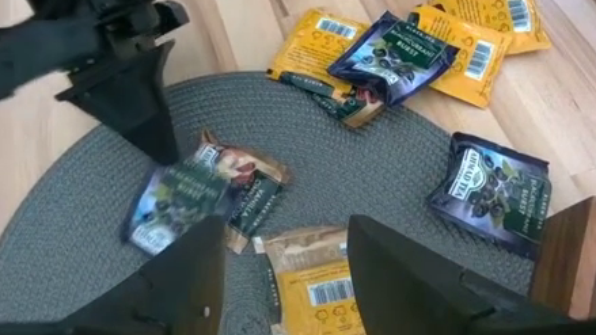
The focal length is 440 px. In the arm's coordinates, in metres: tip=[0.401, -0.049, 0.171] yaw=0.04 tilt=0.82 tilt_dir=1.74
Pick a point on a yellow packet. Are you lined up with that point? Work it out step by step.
Yellow packet: at (318, 305)
Going straight down, the gripper lands at: (305, 313)
Gap right in the picture ≈ 0.008 m
Gap up in the picture ≈ 0.005 m
Picture right, in the arm's axes = (cos(yaw), sin(yaw)) = (cos(0.04), sin(0.04)) = (0.999, 0.040)
Picture up, in the arm's axes = (-sin(yaw), cos(yaw)) = (-0.040, 0.999)
Move = gap right × picture right + gap up × picture up = 0.008 × (0.999, 0.040) + 0.005 × (-0.040, 0.999) = (0.008, 0.005) m
Goal = tip + move = (0.401, -0.049) + (0.008, 0.005) = (0.409, -0.044) m
Distance to move = √(0.008² + 0.005²) = 0.009 m
Lined up (within 0.02 m)? 0.009 < 0.02, so yes
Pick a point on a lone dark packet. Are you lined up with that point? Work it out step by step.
Lone dark packet: at (490, 189)
Going straight down, the gripper lands at: (305, 313)
Gap right in the picture ≈ 0.117 m
Gap up in the picture ≈ 0.069 m
Picture right, in the arm's axes = (cos(yaw), sin(yaw)) = (cos(0.04), sin(0.04)) = (0.999, 0.040)
Picture up, in the arm's axes = (-sin(yaw), cos(yaw)) = (-0.040, 0.999)
Move = gap right × picture right + gap up × picture up = 0.117 × (0.999, 0.040) + 0.069 × (-0.040, 0.999) = (0.114, 0.074) m
Goal = tip + move = (0.401, -0.049) + (0.114, 0.074) = (0.515, 0.025) m
Distance to move = √(0.114² + 0.074²) = 0.136 m
Lined up (within 0.02 m)? 0.136 ≥ 0.02, so no
